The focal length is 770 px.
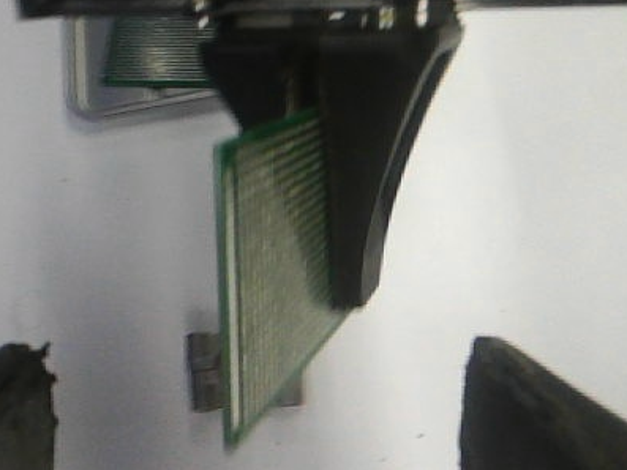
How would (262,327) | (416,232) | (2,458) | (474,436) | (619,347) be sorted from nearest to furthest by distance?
(2,458) → (474,436) → (262,327) → (619,347) → (416,232)

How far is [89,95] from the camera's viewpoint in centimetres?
43.4

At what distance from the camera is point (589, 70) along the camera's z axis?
15.73 inches

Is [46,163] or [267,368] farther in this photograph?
[46,163]

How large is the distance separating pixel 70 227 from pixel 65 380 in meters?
0.083

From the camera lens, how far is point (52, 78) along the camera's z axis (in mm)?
445

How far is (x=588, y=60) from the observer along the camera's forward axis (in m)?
0.402

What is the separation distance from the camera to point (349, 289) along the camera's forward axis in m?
0.188

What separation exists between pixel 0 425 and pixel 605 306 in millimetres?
319

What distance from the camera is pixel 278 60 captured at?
6.34 inches

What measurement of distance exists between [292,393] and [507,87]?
7.41 inches

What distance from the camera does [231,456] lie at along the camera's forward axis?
1.191 ft

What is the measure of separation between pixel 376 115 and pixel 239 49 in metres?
0.032

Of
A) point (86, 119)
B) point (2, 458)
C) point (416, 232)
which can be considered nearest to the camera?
point (2, 458)

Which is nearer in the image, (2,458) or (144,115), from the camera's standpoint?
(2,458)

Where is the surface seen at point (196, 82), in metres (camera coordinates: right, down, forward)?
(-0.065, -0.085, 0.426)

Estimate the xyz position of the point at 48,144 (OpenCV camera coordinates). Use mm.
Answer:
(-152, -52, 432)

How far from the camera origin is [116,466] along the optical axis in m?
0.369

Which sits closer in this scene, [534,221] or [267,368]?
[267,368]

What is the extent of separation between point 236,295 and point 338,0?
0.200 feet

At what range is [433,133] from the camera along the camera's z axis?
0.401m

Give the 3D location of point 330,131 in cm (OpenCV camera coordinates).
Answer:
(0.4, -2.2, 16.6)

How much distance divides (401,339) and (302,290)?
0.207 metres
